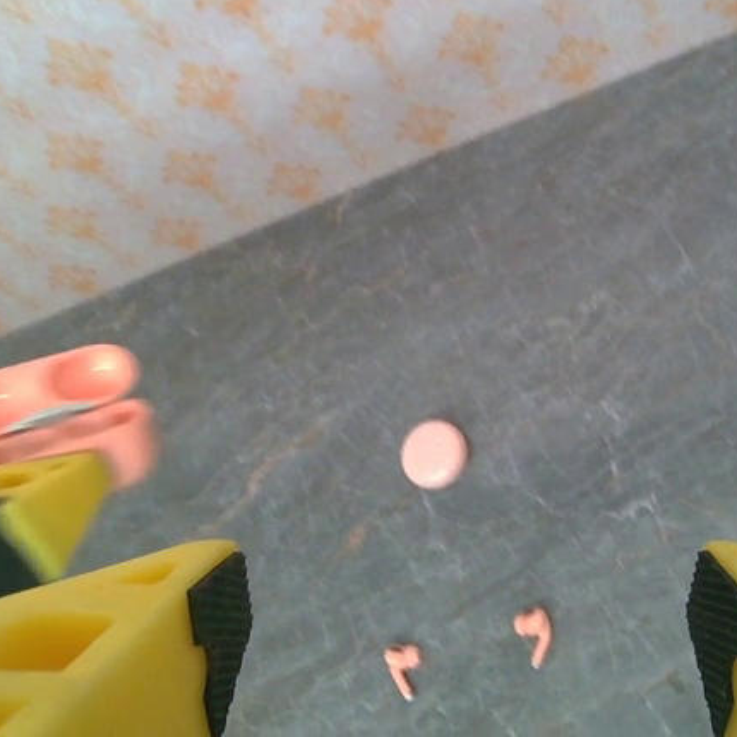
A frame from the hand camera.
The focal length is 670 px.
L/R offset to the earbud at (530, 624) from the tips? Right by 1.5in
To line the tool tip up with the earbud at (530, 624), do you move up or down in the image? Down
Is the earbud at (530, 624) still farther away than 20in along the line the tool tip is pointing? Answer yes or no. No
